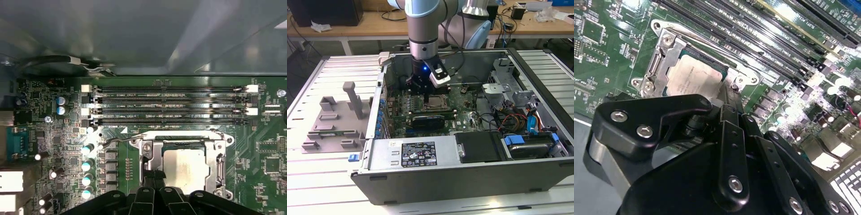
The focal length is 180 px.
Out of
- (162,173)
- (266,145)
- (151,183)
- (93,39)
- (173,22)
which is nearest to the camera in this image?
(173,22)

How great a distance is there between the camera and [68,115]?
174 mm

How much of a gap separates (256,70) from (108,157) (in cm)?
15.8

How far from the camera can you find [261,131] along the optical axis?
0.583 ft

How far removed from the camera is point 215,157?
0.561ft

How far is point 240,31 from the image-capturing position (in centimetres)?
7.7

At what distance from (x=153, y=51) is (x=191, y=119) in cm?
8.9

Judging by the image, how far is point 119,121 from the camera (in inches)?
6.85

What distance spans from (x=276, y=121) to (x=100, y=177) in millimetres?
185

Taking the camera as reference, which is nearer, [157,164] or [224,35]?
[224,35]

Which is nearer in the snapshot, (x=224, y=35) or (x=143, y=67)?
(x=224, y=35)

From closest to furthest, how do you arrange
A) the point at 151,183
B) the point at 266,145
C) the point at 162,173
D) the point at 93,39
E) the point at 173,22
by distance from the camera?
the point at 173,22 → the point at 93,39 → the point at 151,183 → the point at 162,173 → the point at 266,145

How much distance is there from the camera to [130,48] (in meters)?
0.11

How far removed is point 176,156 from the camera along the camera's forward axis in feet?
0.55

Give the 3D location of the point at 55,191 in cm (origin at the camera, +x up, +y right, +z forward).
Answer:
(-8.1, -8.6, 17.5)

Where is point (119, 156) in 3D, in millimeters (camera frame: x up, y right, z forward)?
(-46, -23, 175)

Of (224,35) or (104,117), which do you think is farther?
(104,117)

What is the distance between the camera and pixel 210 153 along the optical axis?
17.0 centimetres

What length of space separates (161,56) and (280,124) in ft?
0.49

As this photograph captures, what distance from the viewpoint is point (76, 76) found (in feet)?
0.56

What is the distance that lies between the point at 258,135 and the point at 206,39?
0.14 m

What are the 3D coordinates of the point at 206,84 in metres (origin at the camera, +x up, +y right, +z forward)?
(0.025, 0.063, 0.174)

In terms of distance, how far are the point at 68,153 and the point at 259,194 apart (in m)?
0.20
